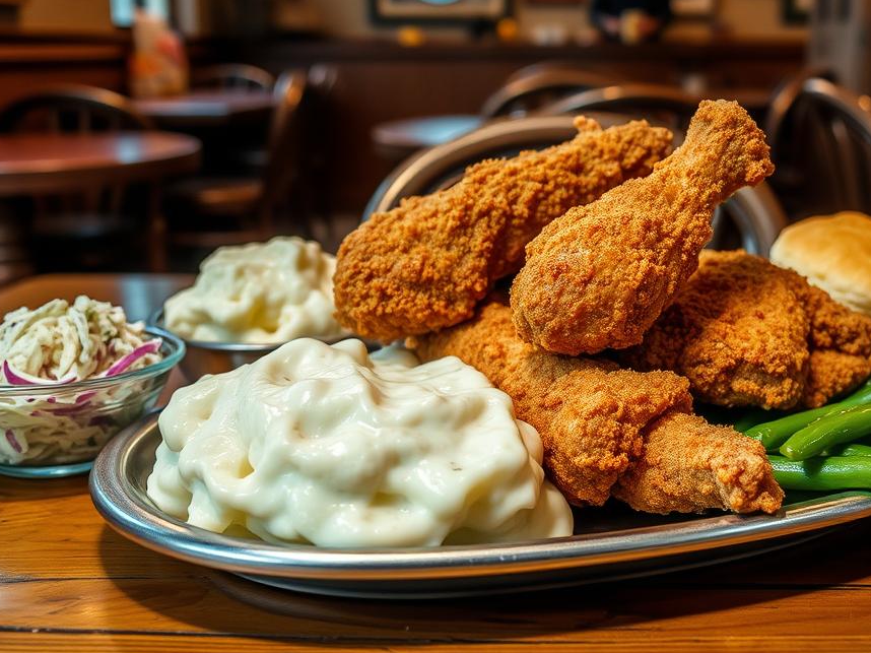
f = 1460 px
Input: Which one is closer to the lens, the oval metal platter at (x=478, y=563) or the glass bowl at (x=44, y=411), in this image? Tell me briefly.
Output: The oval metal platter is closer to the camera.
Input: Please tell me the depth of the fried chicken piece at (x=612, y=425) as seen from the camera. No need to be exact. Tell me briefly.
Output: 51cm from the camera.
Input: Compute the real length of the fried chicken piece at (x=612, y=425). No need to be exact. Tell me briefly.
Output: It's about 14cm long.
